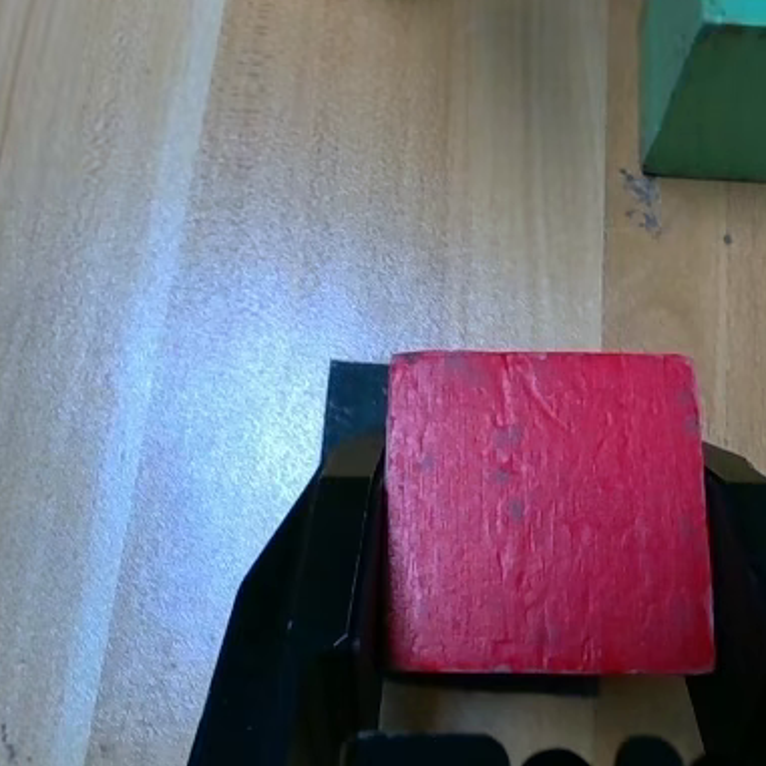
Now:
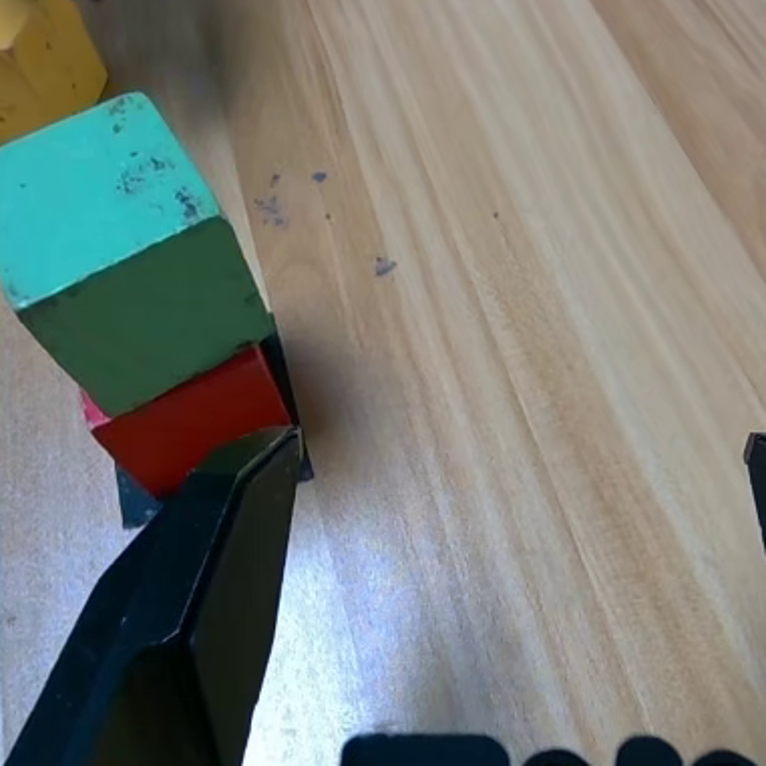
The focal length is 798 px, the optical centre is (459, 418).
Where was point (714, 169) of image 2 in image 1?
out of view
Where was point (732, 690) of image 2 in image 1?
out of view
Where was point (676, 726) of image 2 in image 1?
out of view
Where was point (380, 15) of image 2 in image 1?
out of view
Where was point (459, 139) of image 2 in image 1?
out of view
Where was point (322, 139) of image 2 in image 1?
hidden
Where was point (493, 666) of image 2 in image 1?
out of view
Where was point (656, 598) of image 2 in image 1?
out of view
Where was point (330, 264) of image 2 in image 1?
[711, 327]
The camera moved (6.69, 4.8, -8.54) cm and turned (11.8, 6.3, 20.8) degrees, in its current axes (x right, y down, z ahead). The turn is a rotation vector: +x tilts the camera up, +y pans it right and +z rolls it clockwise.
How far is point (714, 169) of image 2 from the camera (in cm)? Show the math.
Same point in image 1: out of view, so can't triangulate
Depth ~ 25.5 cm
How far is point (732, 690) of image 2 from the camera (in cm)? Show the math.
Same point in image 1: out of view, so can't triangulate
Depth ~ 17.5 cm
